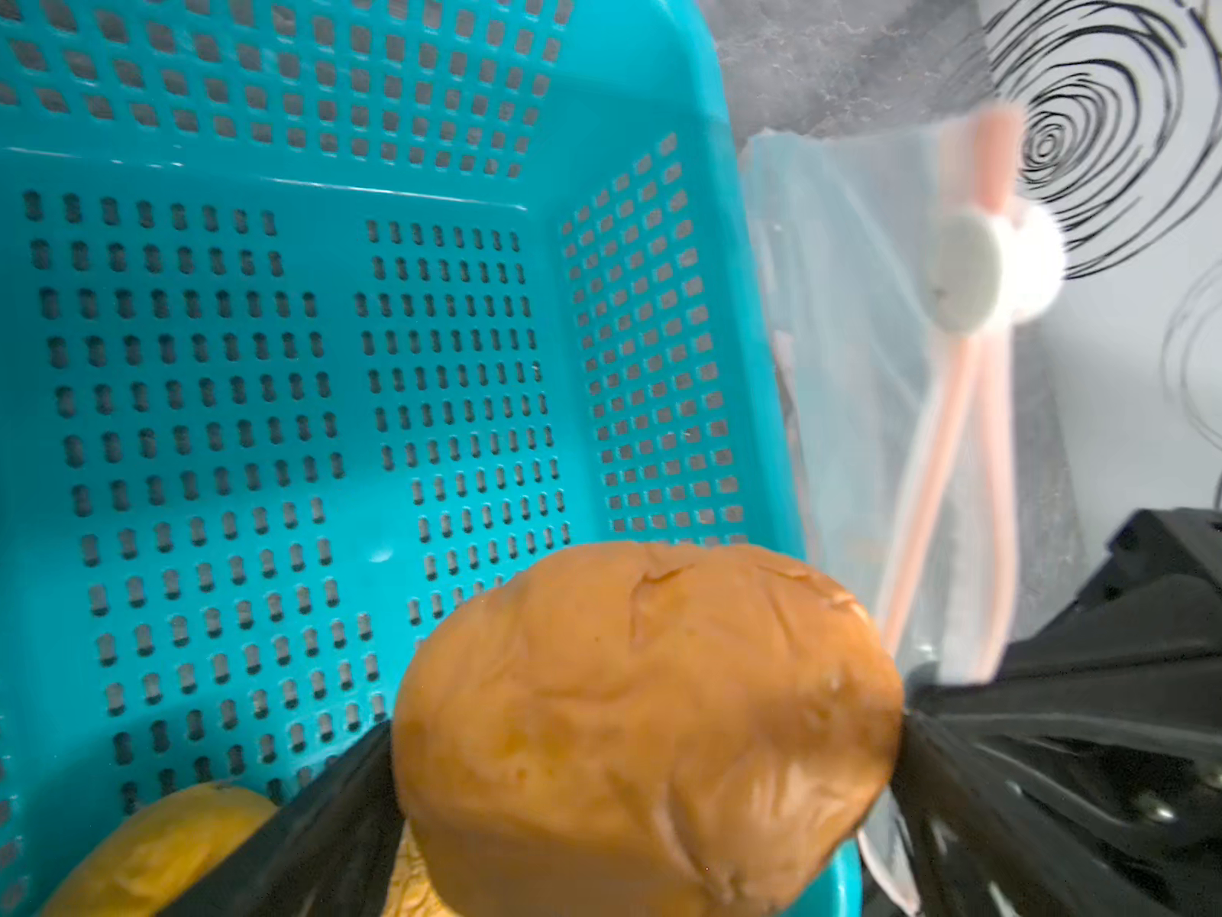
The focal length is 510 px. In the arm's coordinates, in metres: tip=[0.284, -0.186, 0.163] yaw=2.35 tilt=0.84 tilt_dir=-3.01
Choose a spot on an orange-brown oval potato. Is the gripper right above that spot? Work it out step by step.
Orange-brown oval potato: pixel (647, 711)
Spot straight below the gripper: (646, 752)
Error right in the image ≈ -0.014 m
Error up in the image ≈ 0.013 m
Image right, in the arm's axes = (cos(yaw), sin(yaw)) = (cos(2.35), sin(2.35)) = (-0.703, 0.711)
Image up, in the arm's axes = (-sin(yaw), cos(yaw)) = (-0.711, -0.703)
Move = error right · image right + error up · image up = -0.014 · (-0.703, 0.711) + 0.013 · (-0.711, -0.703) = (0.001, -0.019) m
Goal = tip + move = (0.284, -0.186) + (0.001, -0.019) = (0.285, -0.205) m
Distance to move = √(0.001² + (-0.019)²) = 0.019 m
Lined up (within 0.02 m)? 0.019 < 0.02, so yes
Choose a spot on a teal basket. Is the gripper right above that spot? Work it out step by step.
Teal basket: pixel (341, 341)
Spot straight below the gripper: (646, 752)
Error right in the image ≈ -0.049 m
Error up in the image ≈ 0.114 m
Image right, in the arm's axes = (cos(yaw), sin(yaw)) = (cos(2.35), sin(2.35)) = (-0.703, 0.711)
Image up, in the arm's axes = (-sin(yaw), cos(yaw)) = (-0.711, -0.703)
Move = error right · image right + error up · image up = -0.049 · (-0.703, 0.711) + 0.114 · (-0.711, -0.703) = (-0.047, -0.115) m
Goal = tip + move = (0.284, -0.186) + (-0.047, -0.115) = (0.237, -0.301) m
Distance to move = √((-0.047)² + (-0.115)²) = 0.124 m
Lined up (within 0.02 m)? 0.124 ≥ 0.02, so no
